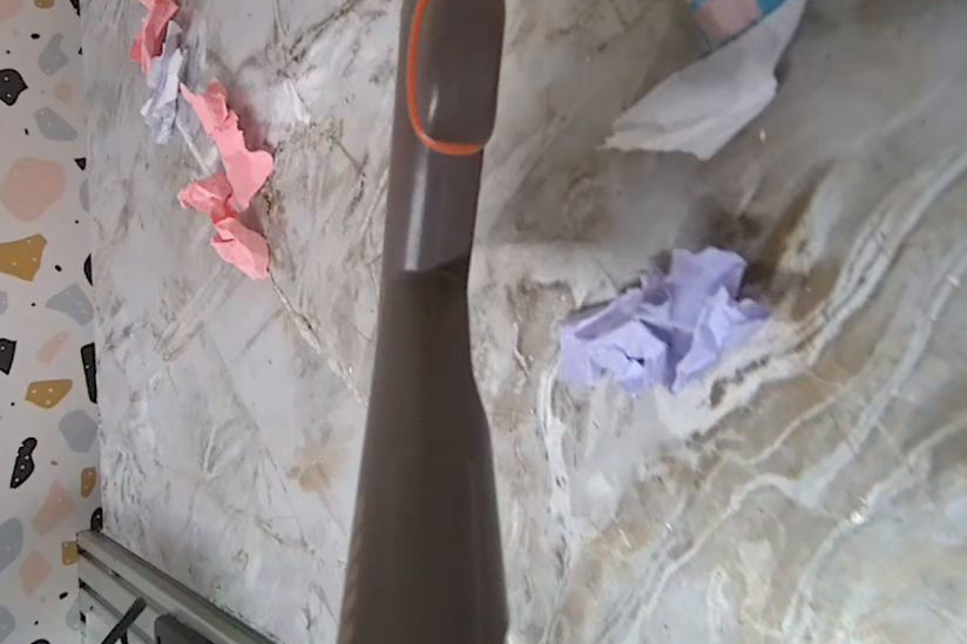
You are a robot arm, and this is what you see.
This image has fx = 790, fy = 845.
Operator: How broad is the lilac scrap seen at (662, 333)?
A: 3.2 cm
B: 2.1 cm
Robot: A
